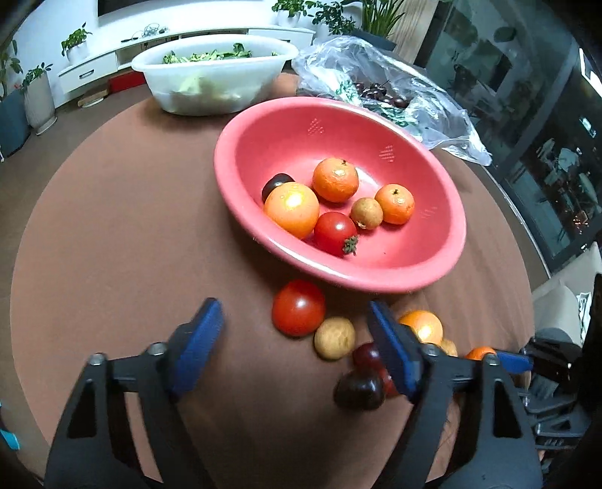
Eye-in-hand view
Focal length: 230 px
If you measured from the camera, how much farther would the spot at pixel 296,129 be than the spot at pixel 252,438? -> 0.105 m
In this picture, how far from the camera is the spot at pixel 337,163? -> 0.181 m
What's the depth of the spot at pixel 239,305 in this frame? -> 0.141 m
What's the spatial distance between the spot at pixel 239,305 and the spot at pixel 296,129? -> 0.163 m
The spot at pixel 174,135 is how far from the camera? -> 0.221 m
